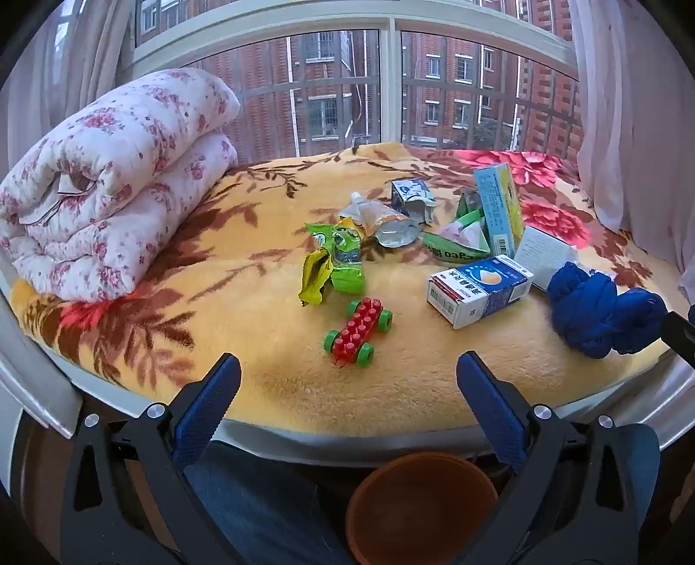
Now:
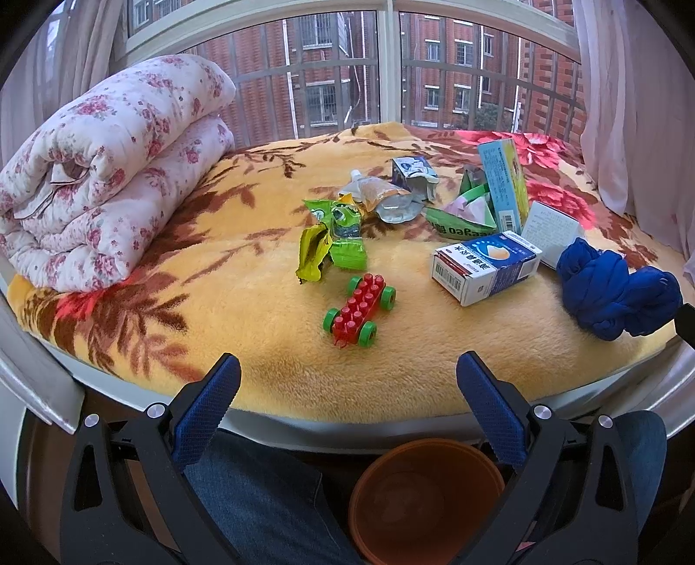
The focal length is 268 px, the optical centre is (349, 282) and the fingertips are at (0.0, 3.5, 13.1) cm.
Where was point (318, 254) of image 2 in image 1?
[320, 278]
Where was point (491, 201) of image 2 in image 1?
[486, 225]
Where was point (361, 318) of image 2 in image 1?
[359, 340]
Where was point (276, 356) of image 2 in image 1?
[279, 373]
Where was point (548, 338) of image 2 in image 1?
[537, 358]
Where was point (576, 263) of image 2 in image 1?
[565, 286]
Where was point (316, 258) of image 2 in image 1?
[317, 282]
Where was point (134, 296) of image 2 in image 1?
[140, 311]
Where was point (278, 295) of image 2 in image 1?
[281, 316]
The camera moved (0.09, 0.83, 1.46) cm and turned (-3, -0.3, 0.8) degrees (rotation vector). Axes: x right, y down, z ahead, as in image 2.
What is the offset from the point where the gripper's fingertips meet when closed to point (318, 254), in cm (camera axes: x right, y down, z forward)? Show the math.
Match in image 1: (320, 278)
Lens distortion: too large to triangulate
Depth: about 22.7 cm
Right of the camera = (x - centre x) * depth / focal length = (318 - 349) * 22.7 / 268 = -2.6 cm
Down from the camera = (y - centre y) * depth / focal length = (254 - 282) * 22.7 / 268 = -2.4 cm
From the fingertips = (right, down, depth) - fingertips = (-2.6, -2.4, 22.7) - (0.0, 3.5, 13.1) = (-2.6, -5.9, 9.6) cm
Would the fingertips close on that exact spot? no
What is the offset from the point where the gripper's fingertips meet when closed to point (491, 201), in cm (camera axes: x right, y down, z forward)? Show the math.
Match in image 1: (486, 225)
Lens distortion: too large to triangulate
Depth: about 28.1 cm
Right of the camera: about 17.2 cm
Down from the camera: about -9.9 cm
From the fingertips = (right, down, depth) - fingertips = (17.2, -9.9, 28.1) - (0.0, 3.5, 13.1) = (17.2, -13.4, 15.0) cm
Would the fingertips close on that exact spot? no
